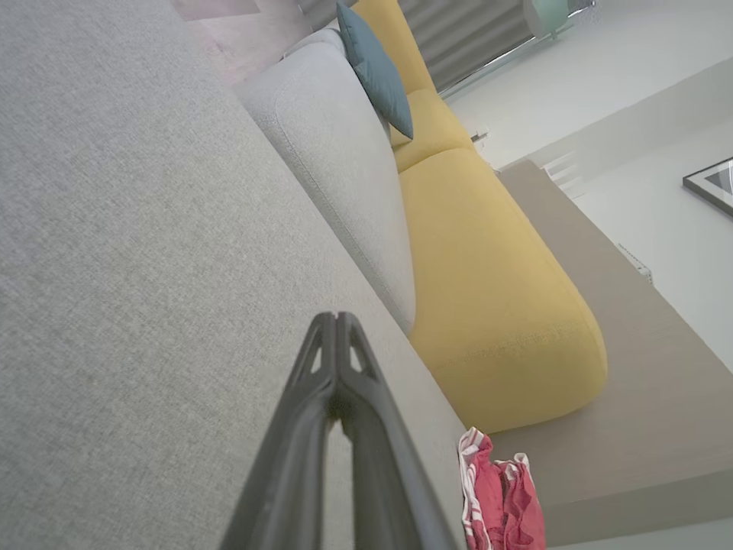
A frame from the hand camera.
more remote of point (x=132, y=403) and point (x=564, y=57) = Point (x=564, y=57)
estimated 3D distance, point (x=431, y=403) to point (x=519, y=73) = 304.5 cm
closer to camera (point (x=8, y=219) vs point (x=424, y=56)) = Point (x=8, y=219)
more distant of point (x=431, y=403) / point (x=417, y=270) = Point (x=417, y=270)
point (x=519, y=73) distance from viewpoint = 285.1 cm
Distance (point (x=424, y=56), point (x=417, y=270)) = 303.3 cm
